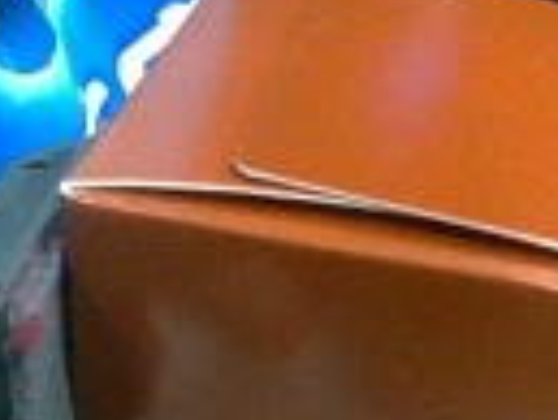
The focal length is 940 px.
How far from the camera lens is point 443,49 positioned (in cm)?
11.1

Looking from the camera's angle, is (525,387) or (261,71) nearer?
(525,387)

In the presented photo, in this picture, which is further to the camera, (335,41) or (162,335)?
(335,41)

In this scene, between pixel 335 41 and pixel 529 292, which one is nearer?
pixel 529 292

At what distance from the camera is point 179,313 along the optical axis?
0.079 m

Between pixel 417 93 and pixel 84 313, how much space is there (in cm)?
4.1

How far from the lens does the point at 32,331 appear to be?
0.245ft

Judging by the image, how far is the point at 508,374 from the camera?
0.256 feet

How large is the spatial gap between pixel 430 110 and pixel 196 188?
0.093 feet

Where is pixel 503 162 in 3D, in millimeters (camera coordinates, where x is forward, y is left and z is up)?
(86, -21, 4)

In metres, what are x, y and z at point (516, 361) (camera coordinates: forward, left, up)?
(0.077, -0.019, -0.012)

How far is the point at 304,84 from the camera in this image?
0.318 ft

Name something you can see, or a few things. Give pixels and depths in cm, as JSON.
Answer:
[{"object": "brown glossy cardboard carton", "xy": [369, 313], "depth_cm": 7.7}]

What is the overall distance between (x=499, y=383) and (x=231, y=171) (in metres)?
0.029

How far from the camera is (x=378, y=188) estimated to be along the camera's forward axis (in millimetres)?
80

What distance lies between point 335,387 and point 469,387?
0.44 inches

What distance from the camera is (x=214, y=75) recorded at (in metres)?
0.099

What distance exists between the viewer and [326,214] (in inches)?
3.10
